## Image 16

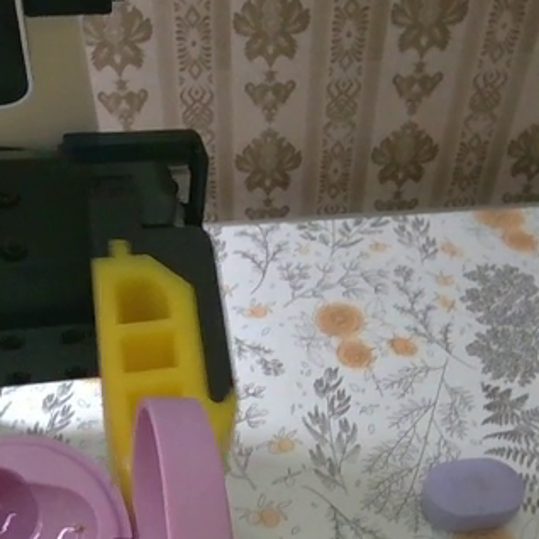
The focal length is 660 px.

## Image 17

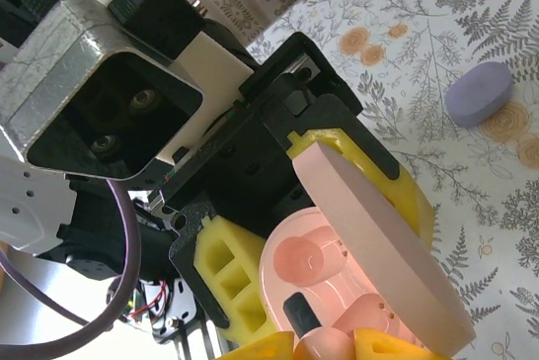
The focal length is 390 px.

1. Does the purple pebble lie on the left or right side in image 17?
right
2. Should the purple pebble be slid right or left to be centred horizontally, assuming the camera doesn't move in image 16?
left
